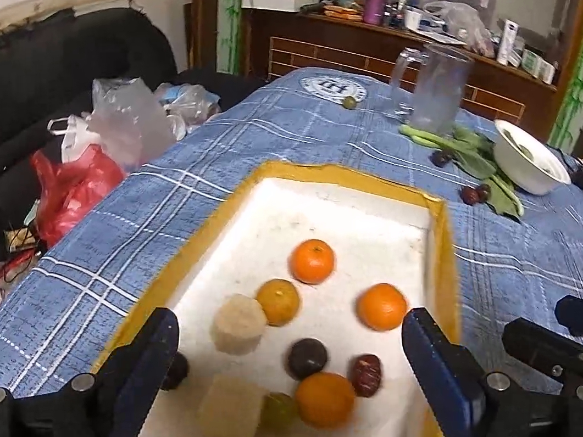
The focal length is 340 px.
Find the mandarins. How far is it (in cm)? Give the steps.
Location: (382, 306)
Endpoints: (366, 326), (397, 288)
Size in the image = sqrt((397 - 366)^2 + (326 - 288)^2) = 49 px
Physical size ≈ 3.5 cm
Distance from the camera = focal length * physical size / size in the image = 340 * 3.5 / 49 = 24.3 cm
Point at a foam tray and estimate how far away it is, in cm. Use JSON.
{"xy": [444, 246], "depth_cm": 26.0}
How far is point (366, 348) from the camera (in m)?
0.224
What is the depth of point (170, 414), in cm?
17.2
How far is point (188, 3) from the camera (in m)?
1.398
